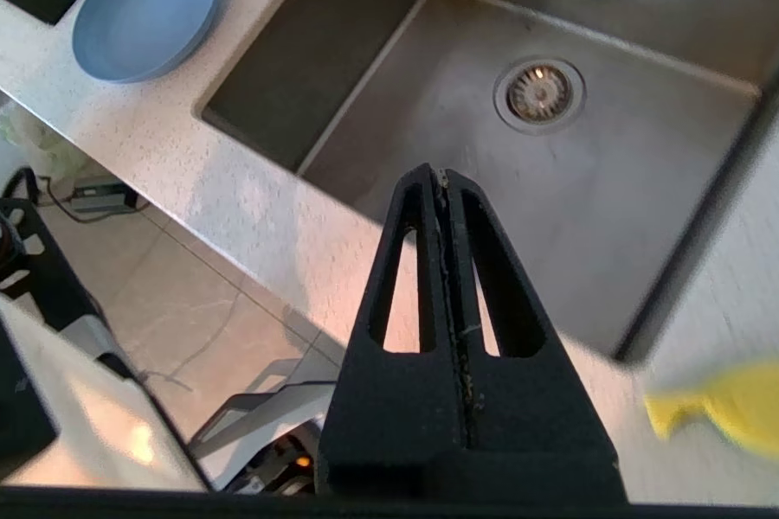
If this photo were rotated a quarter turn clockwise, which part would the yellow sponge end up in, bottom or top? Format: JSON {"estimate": "bottom"}
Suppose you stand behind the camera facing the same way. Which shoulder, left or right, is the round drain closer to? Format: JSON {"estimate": "right"}
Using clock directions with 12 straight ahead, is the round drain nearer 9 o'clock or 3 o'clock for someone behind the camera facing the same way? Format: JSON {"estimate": "3 o'clock"}
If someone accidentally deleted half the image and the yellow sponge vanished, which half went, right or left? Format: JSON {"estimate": "right"}
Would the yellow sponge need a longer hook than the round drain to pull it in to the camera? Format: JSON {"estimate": "no"}
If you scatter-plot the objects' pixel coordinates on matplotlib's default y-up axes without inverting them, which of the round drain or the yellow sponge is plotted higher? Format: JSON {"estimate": "the yellow sponge"}
